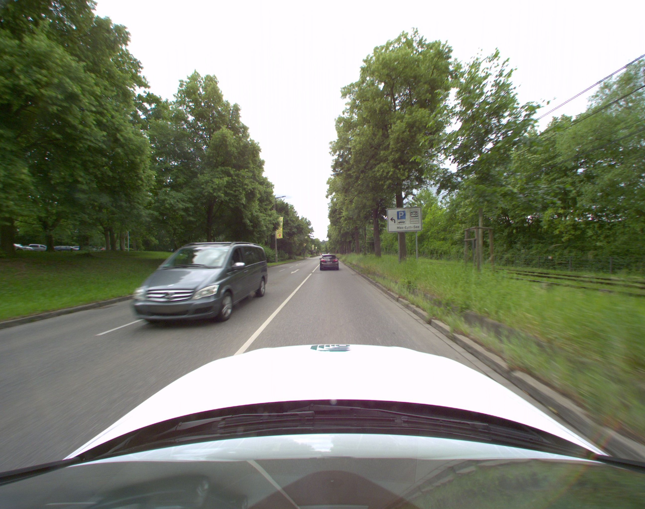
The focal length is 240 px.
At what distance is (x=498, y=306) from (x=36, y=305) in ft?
38.3

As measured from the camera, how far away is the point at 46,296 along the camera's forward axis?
336 inches

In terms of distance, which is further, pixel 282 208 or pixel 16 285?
pixel 282 208

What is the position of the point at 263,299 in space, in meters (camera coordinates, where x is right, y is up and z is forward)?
(-2.16, -1.55, 8.17)

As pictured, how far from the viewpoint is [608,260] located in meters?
16.2

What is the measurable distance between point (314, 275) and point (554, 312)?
14220mm

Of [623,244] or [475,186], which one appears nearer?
[475,186]

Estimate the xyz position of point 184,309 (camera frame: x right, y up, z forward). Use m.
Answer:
(-3.44, -1.35, 5.83)

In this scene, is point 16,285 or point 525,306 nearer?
point 525,306

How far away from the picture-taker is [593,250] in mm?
17137

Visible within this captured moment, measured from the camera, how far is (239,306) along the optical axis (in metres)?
6.55

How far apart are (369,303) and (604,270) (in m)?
19.6

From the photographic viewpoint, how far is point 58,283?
1015 cm

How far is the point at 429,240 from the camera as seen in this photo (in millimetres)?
45936

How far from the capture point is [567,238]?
805 inches

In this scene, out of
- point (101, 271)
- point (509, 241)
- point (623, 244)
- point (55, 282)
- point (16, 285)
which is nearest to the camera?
point (16, 285)

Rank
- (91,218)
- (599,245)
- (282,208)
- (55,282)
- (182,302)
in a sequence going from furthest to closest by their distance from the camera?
(282,208), (599,245), (91,218), (55,282), (182,302)

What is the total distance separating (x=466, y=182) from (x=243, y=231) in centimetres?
2609

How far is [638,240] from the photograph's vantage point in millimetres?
14759

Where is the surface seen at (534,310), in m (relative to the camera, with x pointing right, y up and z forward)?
(2.68, -0.74, 3.12)

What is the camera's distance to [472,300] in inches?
185

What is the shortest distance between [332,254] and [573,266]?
1904 cm

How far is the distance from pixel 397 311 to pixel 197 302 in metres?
4.99
